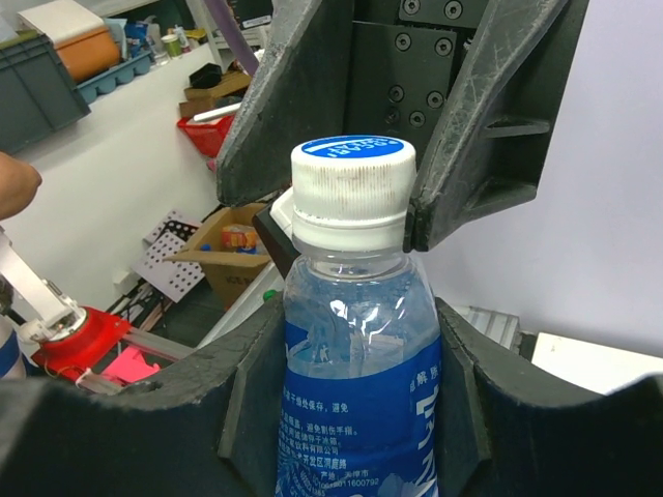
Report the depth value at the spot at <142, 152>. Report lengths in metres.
Roughly 2.445 m.

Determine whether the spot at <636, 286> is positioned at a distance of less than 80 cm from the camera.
Yes

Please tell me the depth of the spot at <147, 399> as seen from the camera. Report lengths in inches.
Somewhere near 2.6 in.

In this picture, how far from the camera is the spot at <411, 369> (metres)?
Approximately 0.101 m.

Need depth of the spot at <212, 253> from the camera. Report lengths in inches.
That's 57.6 in.

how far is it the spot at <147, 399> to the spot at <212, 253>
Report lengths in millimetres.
The distance is about 1441 mm.

